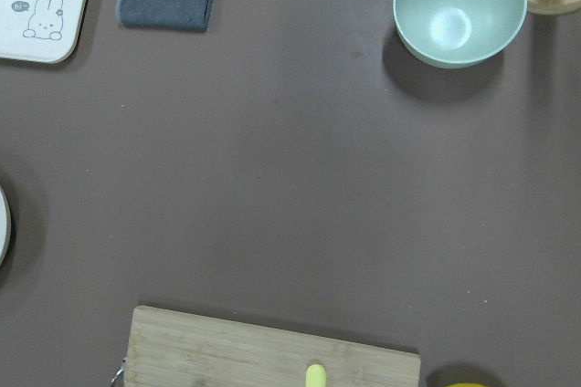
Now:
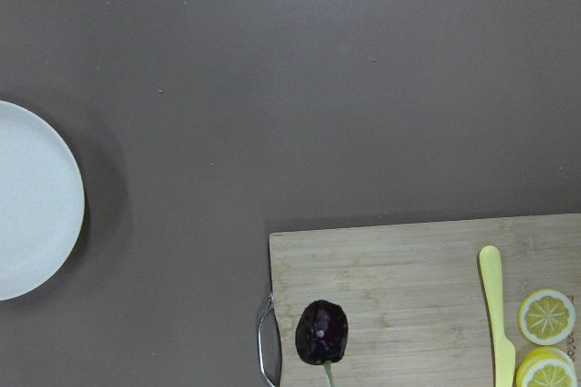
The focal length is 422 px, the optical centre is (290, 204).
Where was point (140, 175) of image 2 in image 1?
[56, 233]
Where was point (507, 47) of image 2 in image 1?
[375, 186]
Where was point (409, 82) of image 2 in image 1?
[283, 200]
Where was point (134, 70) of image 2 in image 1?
[73, 151]
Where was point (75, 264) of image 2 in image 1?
out of view
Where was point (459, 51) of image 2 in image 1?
[331, 182]
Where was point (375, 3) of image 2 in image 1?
[268, 129]
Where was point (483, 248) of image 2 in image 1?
[311, 365]
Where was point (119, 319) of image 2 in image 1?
[12, 346]
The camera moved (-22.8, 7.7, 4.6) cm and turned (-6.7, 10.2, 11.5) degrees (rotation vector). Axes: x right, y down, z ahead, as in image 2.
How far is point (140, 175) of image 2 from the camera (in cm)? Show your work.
Match in image 1: (56, 233)
Lens distortion: small
With the camera's turn undone = (56, 233) rotated by (6.7, -10.2, -11.5) degrees = (-44, 244)
Parallax in x = -44 − 140 = -184 px
Pixels from centre = -44 − 290 = -334 px
Depth = (focal length × move right − pixels from centre × move ahead) ÷ parallax = (422 × (-22.8) − (-334) × 4.6) ÷ (-184) = (-9621.6 − (-1536.4)) ÷ (-184) = -8085.2 ÷ (-184) = 43.9 cm
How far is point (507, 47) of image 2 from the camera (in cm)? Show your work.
Match in image 1: (375, 186)
Lens distortion: small
With the camera's turn undone = (375, 186) rotated by (6.7, -10.2, -11.5) degrees = (290, 128)
Parallax in x = 290 − 507 = -217 px
Pixels from centre = 290 − 290 = 0 px
Depth = (focal length × move right − pixels from centre × move ahead) ÷ parallax = (422 × (-22.8) − 0 × 4.6) ÷ (-217) = (-9621.6 − 0) ÷ (-217) = -9621.6 ÷ (-217) = 44.3 cm
